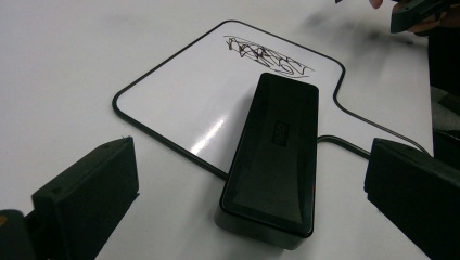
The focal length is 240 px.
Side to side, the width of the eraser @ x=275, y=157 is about 4.7 cm.
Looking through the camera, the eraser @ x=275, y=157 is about 13.9 cm away.
